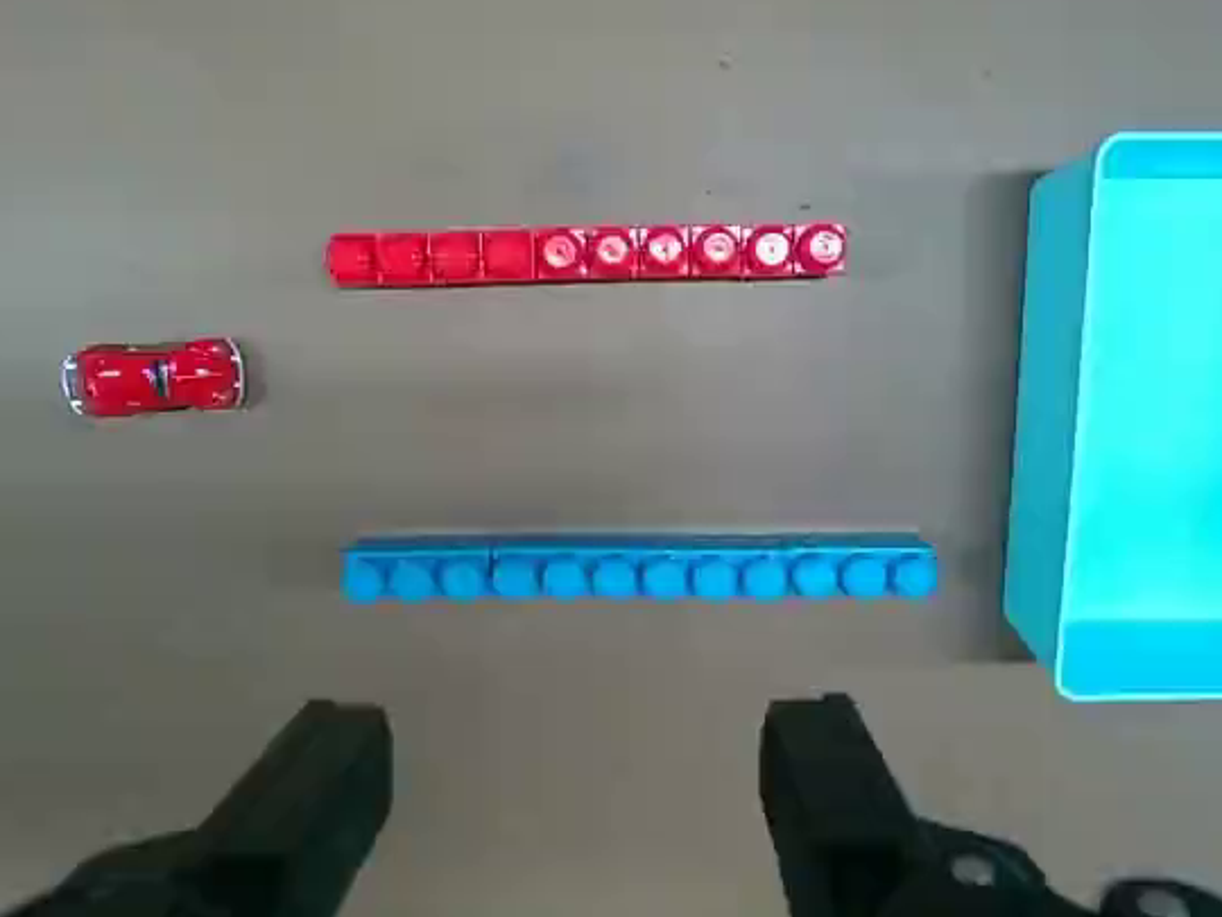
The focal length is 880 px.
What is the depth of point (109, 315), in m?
0.561
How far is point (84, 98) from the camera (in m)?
0.538
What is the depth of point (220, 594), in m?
0.593
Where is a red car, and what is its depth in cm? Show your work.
Position in the image: (109, 381)
Endpoints: (151, 344), (155, 411)
Size in pixels = √((155 − 151)² + (411 − 344)²) = 67 px
True size ≈ 4.2 cm
Distance = focal length × true size / size in pixels = 880 × 4.2 / 67 = 55.2 cm
